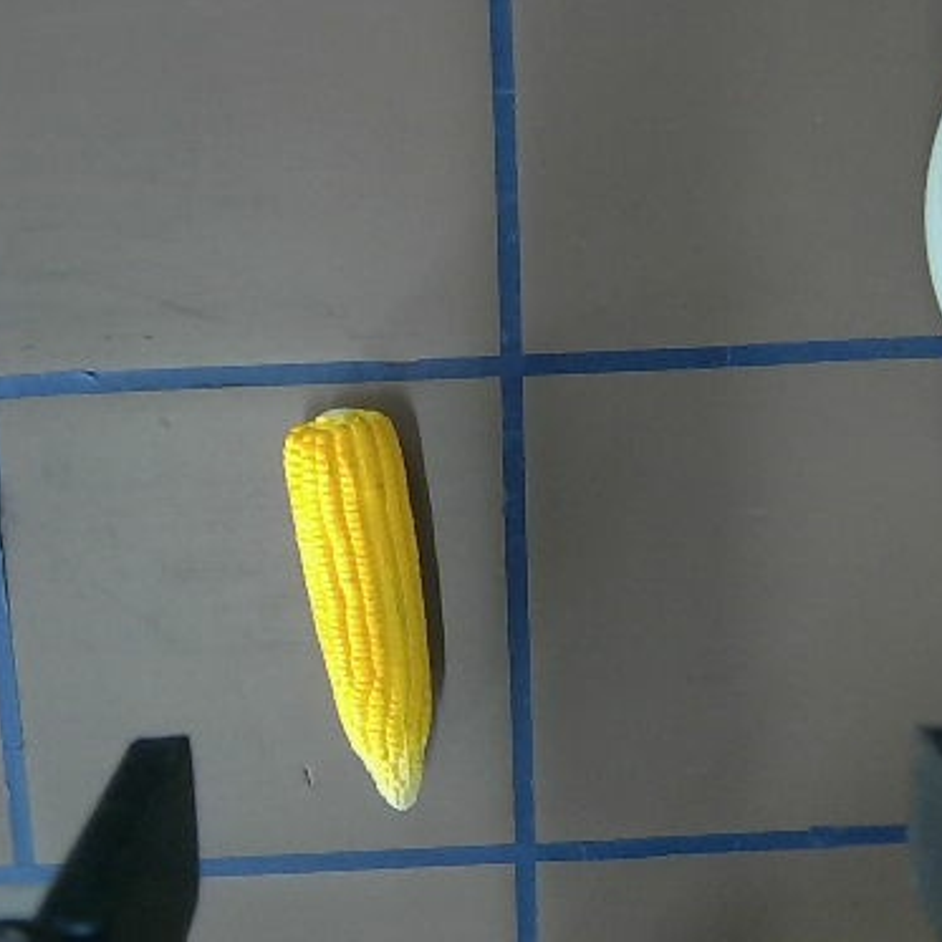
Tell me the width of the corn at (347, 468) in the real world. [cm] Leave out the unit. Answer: 4.6
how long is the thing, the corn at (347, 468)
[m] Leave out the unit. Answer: 0.179
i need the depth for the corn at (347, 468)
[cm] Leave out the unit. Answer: 48.6
